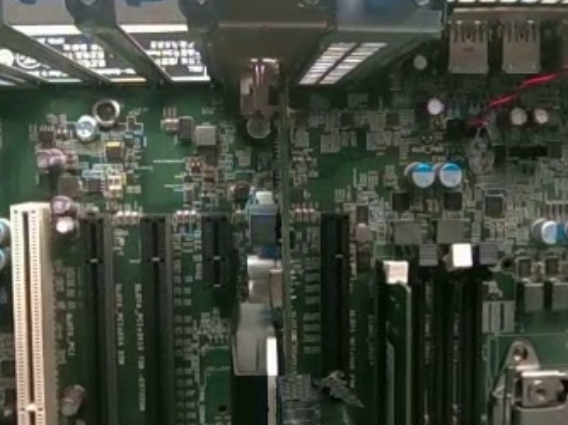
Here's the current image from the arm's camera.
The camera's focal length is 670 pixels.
Compute the depth of the surface at (157, 94) in camera coordinates. I need it in millimeters. -> about 228mm
Does the surface at (427, 50) sit beyond the 100mm mark from the camera? -> yes
Depth of the surface at (417, 232) from the viewer? I need it in millimeters. -> about 234mm
Is the surface at (86, 419) at less than 600mm from the camera? -> yes
What's the camera depth reading for the surface at (125, 350)? I need it in millimeters. -> about 233mm
Tell me the distance between the camera and the surface at (398, 193). I need it in millimeters. -> about 235mm
